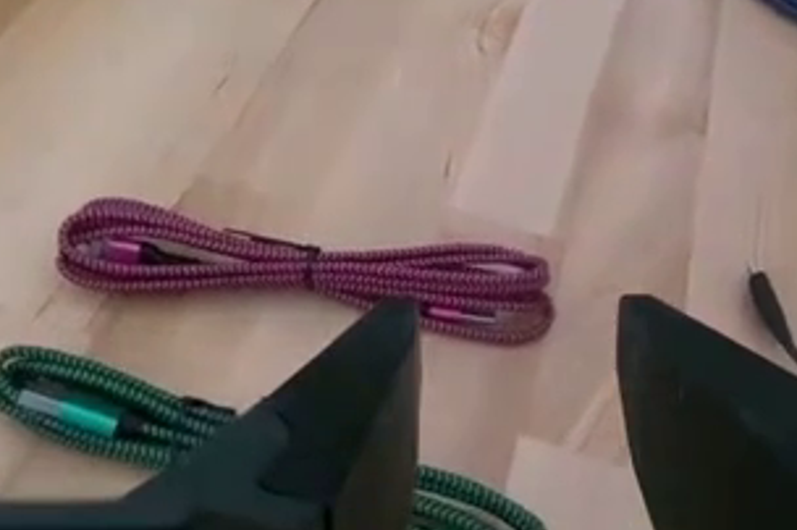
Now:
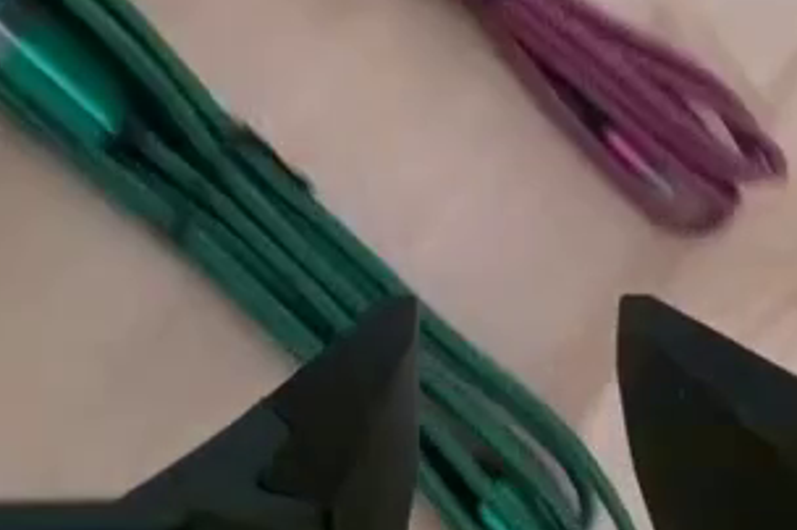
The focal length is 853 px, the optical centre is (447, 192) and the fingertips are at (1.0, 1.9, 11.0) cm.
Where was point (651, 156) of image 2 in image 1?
[465, 306]
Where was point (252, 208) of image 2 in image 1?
[206, 434]
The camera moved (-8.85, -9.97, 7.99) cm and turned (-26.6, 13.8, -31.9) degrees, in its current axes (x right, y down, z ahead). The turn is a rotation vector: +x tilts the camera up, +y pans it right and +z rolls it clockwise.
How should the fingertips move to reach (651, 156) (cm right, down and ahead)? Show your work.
Match in image 1: (465, 306)
Lens distortion: small
With the camera's turn undone = (465, 306) rotated by (26.6, -13.8, 31.9) degrees = (307, -154)
Shift in x = 307 − 651 = -344 px
Pixels from centre = 307 − 447 = -140 px
Depth = (focal length × move right − pixels from centre × move ahead) / shift = (853 × (-8.85) − (-140) × 7.99) / (-344) = (-7549.05 − (-1118.6)) / (-344) = -6430.45 / (-344) = 18.7 cm
Right of the camera = (x − centre x) × depth / focal length = (651 − 447) × 18.7 / 853 = 4.5 cm
Down from the camera = (y − centre y) × depth / focal length = (156 − 192) × 18.7 / 853 = -0.8 cm
From the fingertips = (right, down, depth) − fingertips = (4.5, -0.8, 18.7) − (1.0, 1.9, 11.0) = (3.5, -2.7, 7.7) cm
If I closed now, would that point be between the fingertips? no
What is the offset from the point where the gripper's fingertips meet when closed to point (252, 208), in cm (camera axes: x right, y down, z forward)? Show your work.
Match in image 1: (206, 434)
Lens distortion: small
With the camera's turn undone = (206, 434) rotated by (26.6, -13.8, 31.9) degrees = (-27, -197)
Shift in y = -197 − 208 = -405 px
Pixels from centre = -197 − 192 = -389 px
Depth = (focal length × move down − pixels from centre × move ahead) / shift = (853 × (-9.97) − (-389) × 7.99) / (-405) = (-8504.41 − (-3108.11)) / (-405) = -5396.3 / (-405) = 13.3 cm
Right of the camera = (x − centre x) × depth / focal length = (252 − 447) × 13.3 / 853 = -3.0 cm
Down from the camera = (y − centre y) × depth / focal length = (208 − 192) × 13.3 / 853 = 0.2 cm
From the fingertips = (right, down, depth) − fingertips = (-3.0, 0.2, 13.3) − (1.0, 1.9, 11.0) = (-4.0, -1.7, 2.3) cm
If I closed now, would that point be between the fingertips? no
